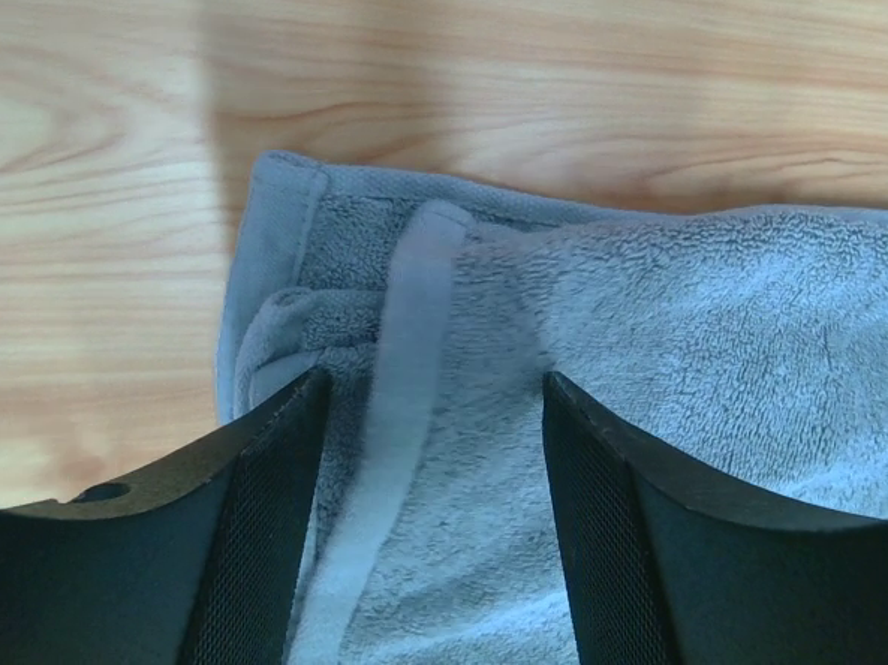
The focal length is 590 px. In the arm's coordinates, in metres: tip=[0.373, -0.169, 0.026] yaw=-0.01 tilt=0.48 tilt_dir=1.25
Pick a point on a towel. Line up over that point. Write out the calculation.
Towel: pixel (741, 334)
Going straight down, the gripper lands at: (432, 390)
Offset right in the image: about 0.084 m
Offset up in the image: about 0.011 m
Image right, in the arm's axes = (cos(yaw), sin(yaw)) = (cos(-0.01), sin(-0.01)) = (1.000, -0.010)
Image up, in the arm's axes = (-sin(yaw), cos(yaw)) = (0.010, 1.000)
Move = offset right * image right + offset up * image up = 0.084 * (1.000, -0.010) + 0.011 * (0.010, 1.000) = (0.084, 0.010) m
New position = tip + move = (0.373, -0.169) + (0.084, 0.010) = (0.457, -0.159) m
Distance to move = sqrt(0.084^2 + 0.010^2) = 0.085 m
Lined up before the move (within 0.02 m)? 0.085 >= 0.02, so no
